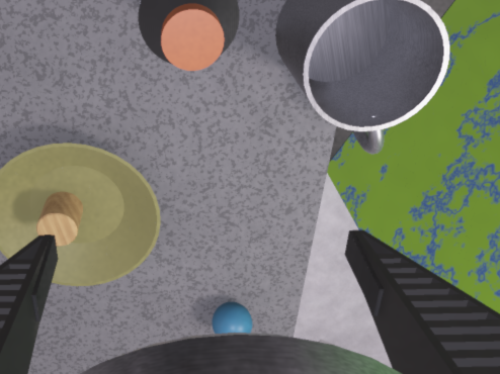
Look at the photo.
Is the gripper going to be short of the ball located at (x=232, y=318) even after moving 6 inches in the direction it points?
=> Yes.
From the wrist camera's point of view, how high or low is the bottle located at (x=187, y=8) relative to the gripper's aim?
=> 1.9 inches up.
Forward distance along the approach axis, fingertips to the plate located at (x=104, y=217)?
=> Approx. 9.8 inches.
Seen from my wrist camera, is the ball located at (x=232, y=318) above or below my line, and how far?
=> 10.7 inches down.
